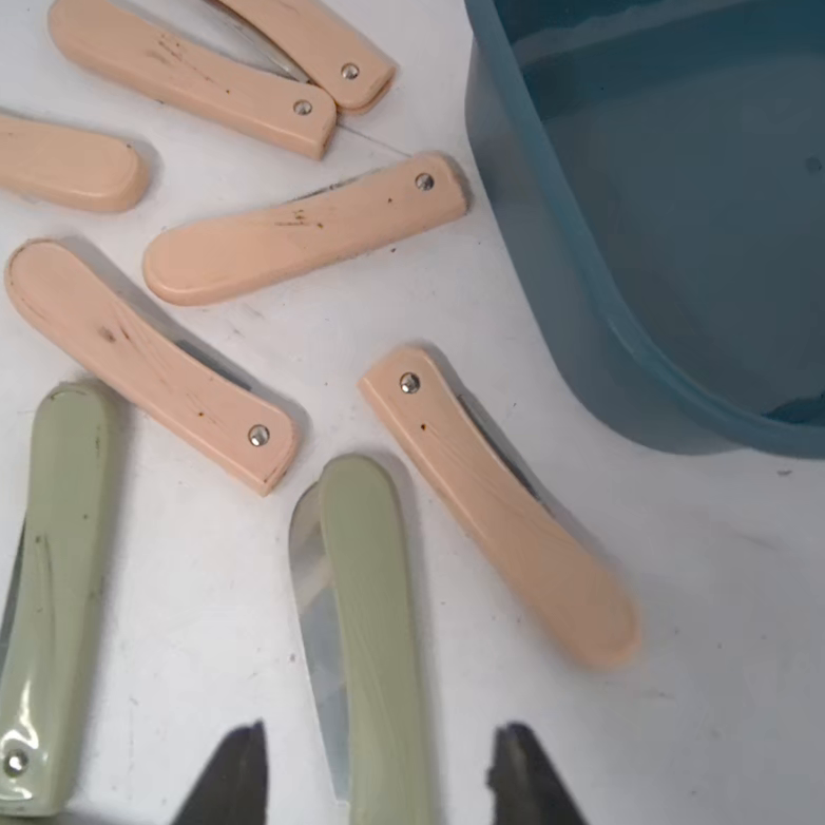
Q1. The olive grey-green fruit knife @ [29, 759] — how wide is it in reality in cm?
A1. 2.3 centimeters

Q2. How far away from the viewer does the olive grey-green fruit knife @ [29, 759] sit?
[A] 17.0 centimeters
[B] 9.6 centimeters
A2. [A]

